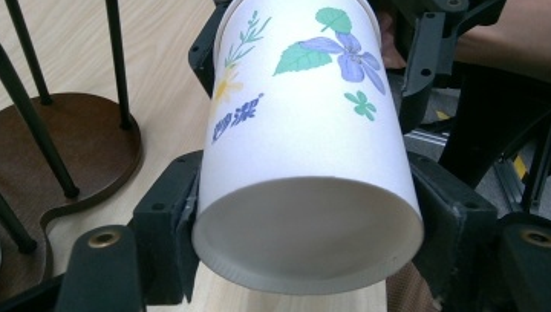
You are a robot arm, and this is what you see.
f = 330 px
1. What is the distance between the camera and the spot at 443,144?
About 52.0 in
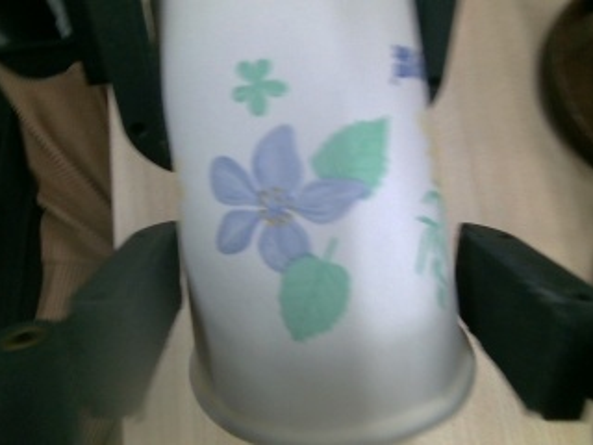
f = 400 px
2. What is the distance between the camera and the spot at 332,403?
About 2.4 in
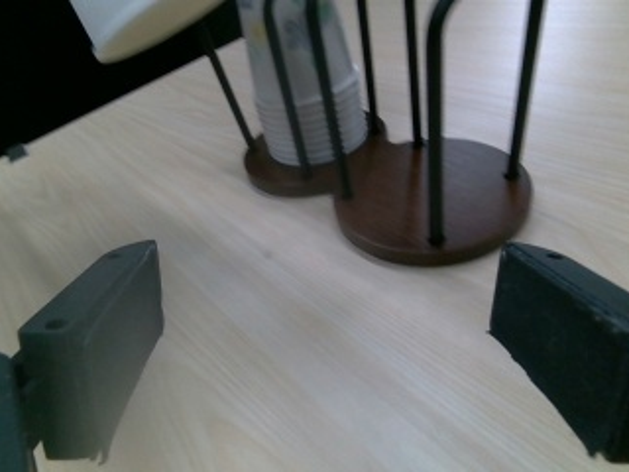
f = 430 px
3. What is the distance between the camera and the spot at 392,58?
About 17.3 in
